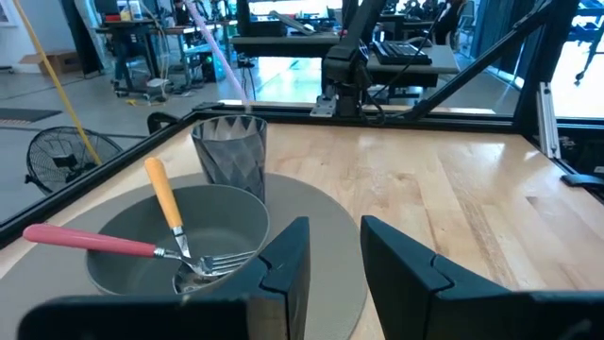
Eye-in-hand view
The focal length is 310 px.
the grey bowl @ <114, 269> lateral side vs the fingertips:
left
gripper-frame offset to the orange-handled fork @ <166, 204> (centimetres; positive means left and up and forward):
(16, -9, 21)
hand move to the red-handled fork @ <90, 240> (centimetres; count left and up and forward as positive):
(20, -9, 13)
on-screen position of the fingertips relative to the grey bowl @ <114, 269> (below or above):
above
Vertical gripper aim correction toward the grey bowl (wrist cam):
down
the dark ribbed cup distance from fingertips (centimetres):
27
